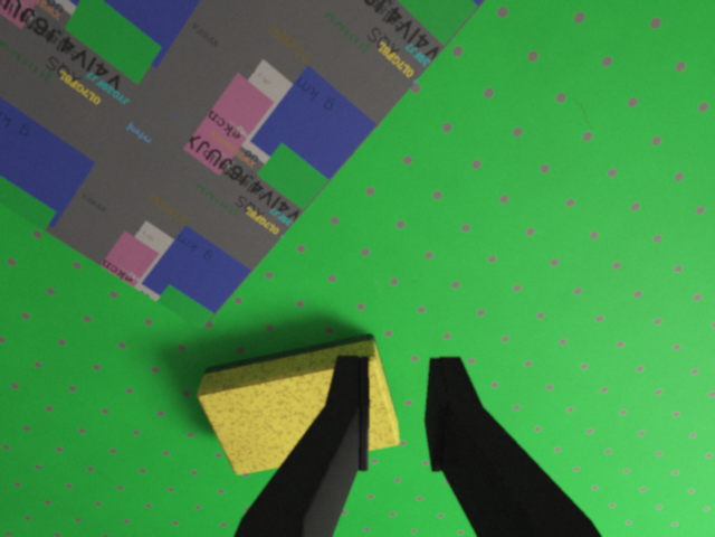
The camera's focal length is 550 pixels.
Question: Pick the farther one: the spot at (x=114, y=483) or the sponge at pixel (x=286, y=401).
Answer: spot at (x=114, y=483)

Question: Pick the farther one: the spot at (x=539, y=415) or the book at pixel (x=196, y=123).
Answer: spot at (x=539, y=415)

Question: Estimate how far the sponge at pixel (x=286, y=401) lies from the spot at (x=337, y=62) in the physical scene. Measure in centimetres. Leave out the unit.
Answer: 19

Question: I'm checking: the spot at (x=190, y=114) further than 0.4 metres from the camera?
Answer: No

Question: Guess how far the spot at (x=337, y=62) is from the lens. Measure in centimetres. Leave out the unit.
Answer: 24

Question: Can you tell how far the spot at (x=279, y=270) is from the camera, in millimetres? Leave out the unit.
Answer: 316

